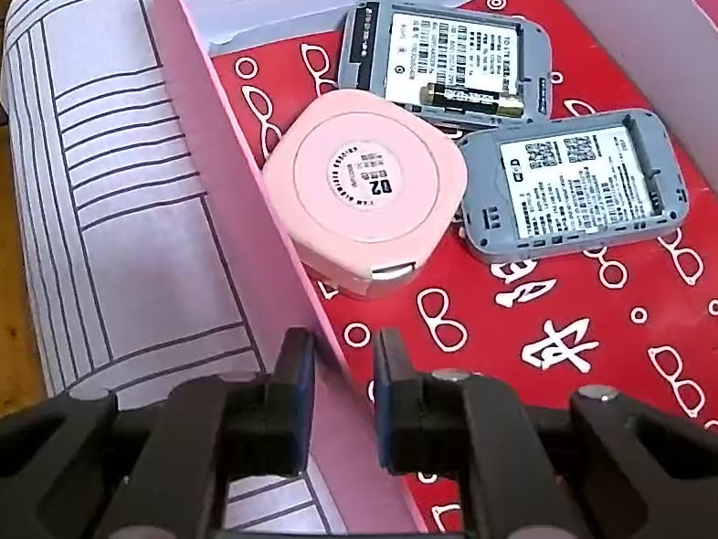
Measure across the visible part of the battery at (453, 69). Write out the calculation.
Real size ~ 10.0 cm
Endpoints: (340, 54), (551, 82)
Size in the image = sqrt((551 - 340)**2 + (82 - 54)**2) = 213 px
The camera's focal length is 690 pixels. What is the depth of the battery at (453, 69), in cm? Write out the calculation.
Depth = focal length * real size / size in the image = 690 * 10.0 / 213 = 32.4 cm
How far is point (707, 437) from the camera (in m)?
0.074
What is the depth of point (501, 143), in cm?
29.5
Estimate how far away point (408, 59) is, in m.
0.313
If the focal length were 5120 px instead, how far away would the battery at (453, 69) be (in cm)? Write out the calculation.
Depth = focal length * real size / size in the image = 5120 * 10.0 / 213 = 240.4 cm
